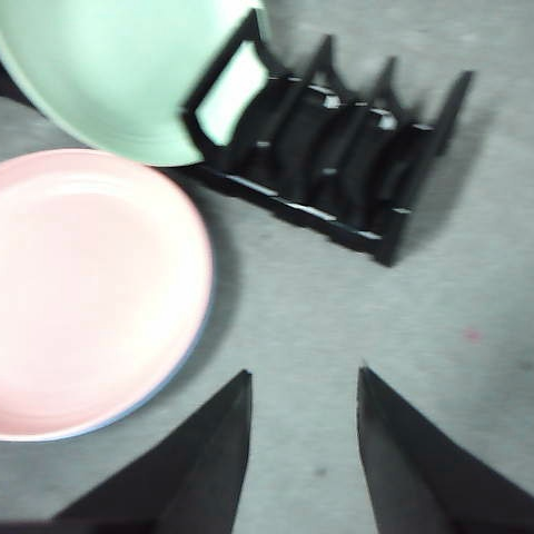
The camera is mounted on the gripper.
### Would you say the pale green plate at (109, 67) is to the left of my fingertips?
yes

### is the pink plate at (77, 253) left of the gripper?
yes

### The pink plate at (77, 253) is the goal: which vertical direction on screen gets the pale green plate at (109, 67) there?
down

